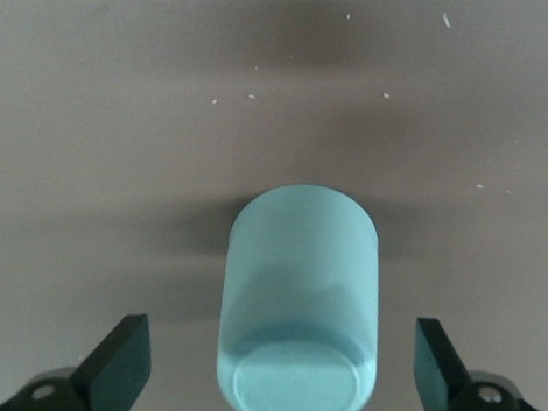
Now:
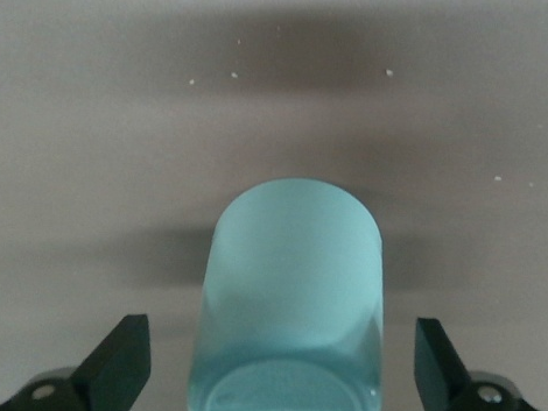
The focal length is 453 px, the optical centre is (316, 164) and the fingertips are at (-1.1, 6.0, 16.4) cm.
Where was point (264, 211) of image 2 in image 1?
[276, 215]
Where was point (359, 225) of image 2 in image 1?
[358, 227]
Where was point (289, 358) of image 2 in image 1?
[301, 339]
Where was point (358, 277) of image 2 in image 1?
[358, 273]
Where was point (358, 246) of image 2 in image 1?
[358, 245]
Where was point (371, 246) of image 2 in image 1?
[369, 246]
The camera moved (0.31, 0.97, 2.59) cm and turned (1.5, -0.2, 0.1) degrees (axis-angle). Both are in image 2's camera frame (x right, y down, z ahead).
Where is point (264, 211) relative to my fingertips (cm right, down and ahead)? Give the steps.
Match in image 1: (276, 215)
Lens distortion: small
With the camera's turn undone = (276, 215) rotated by (-1.5, 0.2, -0.1) degrees = (278, 227)
Shift in y = 227 - 211 = 16 px
Pixels from centre = 227 - 164 = 63 px
Depth = (focal length * move down - pixels from centre * move ahead) / shift = (453 * 0.97 - 63 * 2.59) / 16 = (439.41 - 163.17) / 16 = 276.24 / 16 = 17.3 cm
Right of the camera = (x - centre x) * depth / focal length = (264 - 316) * 17.3 / 453 = -2.0 cm
Down from the camera = (y - centre y) * depth / focal length = (211 - 164) * 17.3 / 453 = 1.8 cm
From the fingertips = (right, down, depth) - fingertips = (-2.0, 1.8, 17.3) - (-1.1, 6.0, 16.4) = (-0.9, -4.2, 0.9) cm
Would the fingertips close on that exact spot? no
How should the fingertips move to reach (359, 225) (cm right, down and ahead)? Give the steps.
Match in image 1: (358, 227)
Lens distortion: small
With the camera's turn undone = (358, 227) rotated by (-1.5, 0.2, -0.1) degrees = (360, 239)
Shift in y = 239 - 225 = 14 px
Pixels from centre = 239 - 164 = 75 px
Depth = (focal length * move down - pixels from centre * move ahead) / shift = (453 * 0.97 - 75 * 2.59) / 14 = (439.41 - 194.25) / 14 = 245.16 / 14 = 17.5 cm
Right of the camera = (x - centre x) * depth / focal length = (359 - 316) * 17.5 / 453 = 1.7 cm
Down from the camera = (y - centre y) * depth / focal length = (225 - 164) * 17.5 / 453 = 2.4 cm
From the fingertips = (right, down, depth) - fingertips = (1.7, 2.4, 17.5) - (-1.1, 6.0, 16.4) = (2.8, -3.6, 1.1) cm
Would the fingertips close on that exact spot? no
